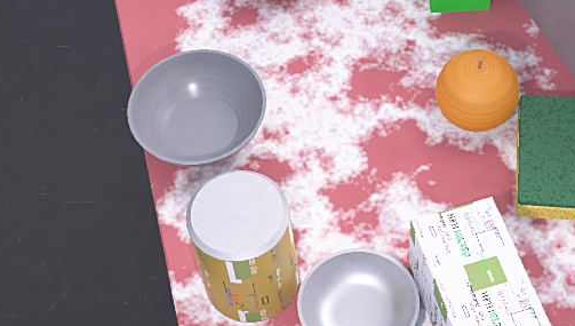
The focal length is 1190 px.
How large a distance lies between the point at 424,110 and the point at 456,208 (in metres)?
0.157

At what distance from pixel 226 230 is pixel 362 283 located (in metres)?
0.141

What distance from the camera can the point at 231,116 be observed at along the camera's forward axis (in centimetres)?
101.1

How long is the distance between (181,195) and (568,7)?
35.1cm

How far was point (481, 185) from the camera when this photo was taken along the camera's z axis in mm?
961

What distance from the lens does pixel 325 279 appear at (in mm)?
913

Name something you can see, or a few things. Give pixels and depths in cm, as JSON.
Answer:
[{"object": "sponge", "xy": [560, 158], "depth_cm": 94.0}, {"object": "can", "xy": [244, 245], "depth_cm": 82.3}, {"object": "bowl", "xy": [197, 108], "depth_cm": 101.8}]

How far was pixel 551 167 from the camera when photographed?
0.936 meters

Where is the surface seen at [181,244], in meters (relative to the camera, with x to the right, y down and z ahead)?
(-0.086, 0.065, 0.953)

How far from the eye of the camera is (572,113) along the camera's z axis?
96.1cm

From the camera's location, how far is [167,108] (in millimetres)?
1016

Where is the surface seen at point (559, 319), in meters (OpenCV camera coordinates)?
(0.204, 0.117, 0.895)

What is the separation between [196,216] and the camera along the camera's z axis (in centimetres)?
83.8

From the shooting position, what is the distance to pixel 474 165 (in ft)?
3.188
